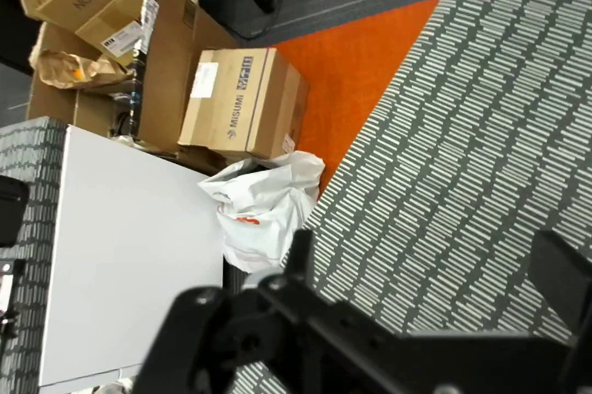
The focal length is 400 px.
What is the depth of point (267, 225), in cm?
96.8
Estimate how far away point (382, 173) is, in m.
0.46
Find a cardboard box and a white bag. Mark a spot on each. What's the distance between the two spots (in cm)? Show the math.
Cardboard box: pixel (243, 119), depth ~ 101.9 cm
White bag: pixel (267, 198), depth ~ 94.8 cm
Offset across the image ~ 21.5 cm
Depth offset = 101.9 - 94.8 = 7.1 cm
Total distance = sqrt(offset across the image**2 + depth offset**2) = sqrt(21.5**2 + 7.1**2) = 22.6 cm
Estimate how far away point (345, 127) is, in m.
1.11
